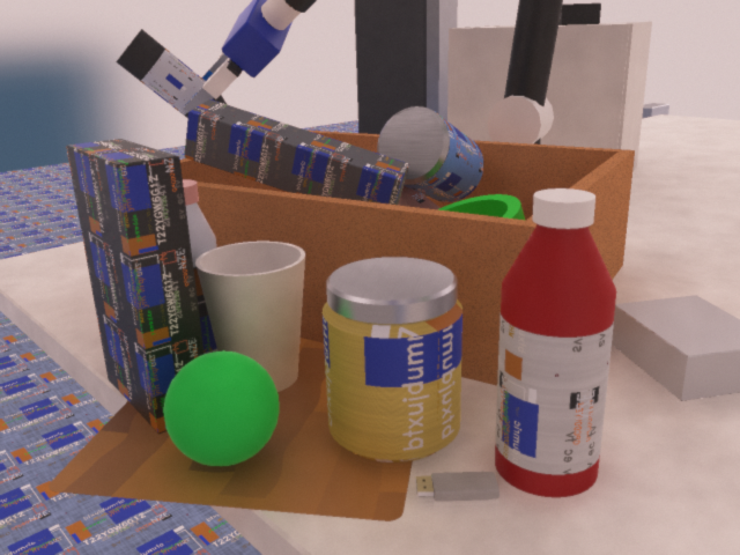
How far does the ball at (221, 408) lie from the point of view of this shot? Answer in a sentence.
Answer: Its depth is about 376mm.
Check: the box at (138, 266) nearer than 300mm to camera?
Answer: no
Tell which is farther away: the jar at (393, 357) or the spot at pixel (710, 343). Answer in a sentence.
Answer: The spot at pixel (710, 343) is farther.
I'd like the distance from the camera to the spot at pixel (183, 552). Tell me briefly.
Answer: Depth: 1191mm.
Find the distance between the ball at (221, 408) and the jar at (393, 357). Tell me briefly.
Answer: approx 98mm
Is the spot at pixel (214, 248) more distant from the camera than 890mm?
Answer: no
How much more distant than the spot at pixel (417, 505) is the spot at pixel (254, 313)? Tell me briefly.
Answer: Around 85mm, I think.
